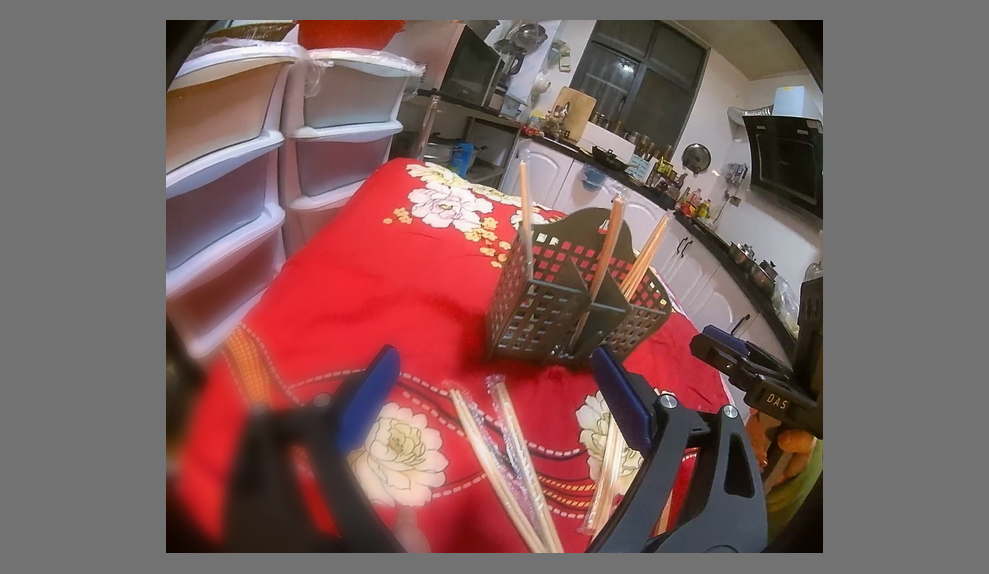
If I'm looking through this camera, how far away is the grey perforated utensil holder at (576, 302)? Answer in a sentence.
Seen from the camera, the grey perforated utensil holder at (576, 302) lies at a depth of 20.5 cm.
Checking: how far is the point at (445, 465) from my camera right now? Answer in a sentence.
The image puts the point at (445, 465) at a depth of 15.3 cm.
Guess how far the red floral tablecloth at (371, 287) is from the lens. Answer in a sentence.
From where the picture was taken, the red floral tablecloth at (371, 287) is about 26.2 cm away.
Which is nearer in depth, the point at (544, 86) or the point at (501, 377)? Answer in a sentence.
Comparing the point at (544, 86) with the point at (501, 377), the nearer to the camera is the point at (501, 377).
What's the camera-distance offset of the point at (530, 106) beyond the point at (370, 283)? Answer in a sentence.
The point at (530, 106) sits deeper in the scene than the point at (370, 283), by 152.9 cm.
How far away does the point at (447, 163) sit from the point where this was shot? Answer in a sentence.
The distance from the camera to the point at (447, 163) is 84.7 cm.
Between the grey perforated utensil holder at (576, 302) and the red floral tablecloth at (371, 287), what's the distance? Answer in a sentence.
A straight line from the grey perforated utensil holder at (576, 302) to the red floral tablecloth at (371, 287) would be 21.5 cm long.
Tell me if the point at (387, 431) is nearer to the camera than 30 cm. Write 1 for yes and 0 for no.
1
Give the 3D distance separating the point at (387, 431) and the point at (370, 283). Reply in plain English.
Straight-line distance, the point at (387, 431) to the point at (370, 283): 16.6 cm.
